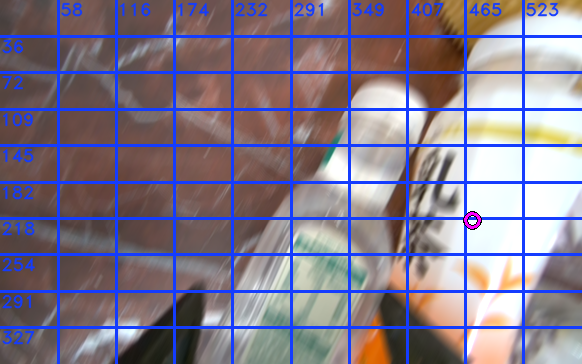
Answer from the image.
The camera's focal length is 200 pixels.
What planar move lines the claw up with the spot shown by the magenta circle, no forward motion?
Translate 2.9 inches right and 1.5 inches up.
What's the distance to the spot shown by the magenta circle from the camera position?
Maybe 3.2 inches.
